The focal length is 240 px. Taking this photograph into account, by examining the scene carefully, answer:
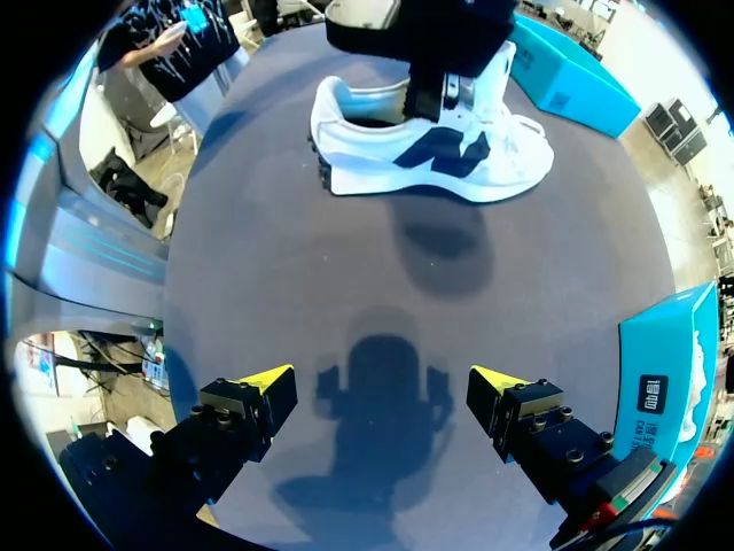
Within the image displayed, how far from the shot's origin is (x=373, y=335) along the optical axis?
22.8 cm

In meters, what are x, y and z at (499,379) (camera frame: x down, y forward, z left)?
(0.040, 0.086, -0.048)

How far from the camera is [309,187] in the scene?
0.26 m

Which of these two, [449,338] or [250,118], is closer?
[449,338]

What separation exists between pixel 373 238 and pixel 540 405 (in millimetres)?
216

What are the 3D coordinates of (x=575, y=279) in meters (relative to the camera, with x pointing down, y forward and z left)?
(-0.004, 0.236, -0.244)

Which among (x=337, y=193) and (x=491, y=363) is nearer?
(x=491, y=363)

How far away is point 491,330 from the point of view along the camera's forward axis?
0.744ft

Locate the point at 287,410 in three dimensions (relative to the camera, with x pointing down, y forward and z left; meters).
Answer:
(0.057, 0.090, 0.043)

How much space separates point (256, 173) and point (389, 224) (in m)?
0.20

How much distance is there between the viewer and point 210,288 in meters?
0.24

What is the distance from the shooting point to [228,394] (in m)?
0.06

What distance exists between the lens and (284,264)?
244 millimetres

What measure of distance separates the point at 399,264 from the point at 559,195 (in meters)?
0.26

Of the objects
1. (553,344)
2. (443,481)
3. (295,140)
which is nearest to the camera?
(443,481)

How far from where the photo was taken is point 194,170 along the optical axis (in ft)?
0.93

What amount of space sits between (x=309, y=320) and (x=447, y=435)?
0.18 meters

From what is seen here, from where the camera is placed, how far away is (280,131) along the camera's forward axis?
0.946 ft

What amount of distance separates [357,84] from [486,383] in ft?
1.48

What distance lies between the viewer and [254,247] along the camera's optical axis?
249 mm

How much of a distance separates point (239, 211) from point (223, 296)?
0.11 m

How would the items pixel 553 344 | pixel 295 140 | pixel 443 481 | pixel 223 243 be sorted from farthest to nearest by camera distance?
1. pixel 295 140
2. pixel 223 243
3. pixel 553 344
4. pixel 443 481
